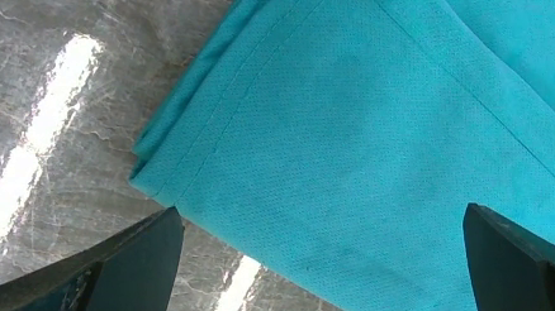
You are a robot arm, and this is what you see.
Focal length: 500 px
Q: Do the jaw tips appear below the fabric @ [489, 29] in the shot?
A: Yes.
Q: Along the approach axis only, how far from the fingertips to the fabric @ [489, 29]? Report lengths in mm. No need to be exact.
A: About 103mm.
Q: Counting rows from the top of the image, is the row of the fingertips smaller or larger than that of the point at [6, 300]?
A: Smaller.
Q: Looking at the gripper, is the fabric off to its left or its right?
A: Right.
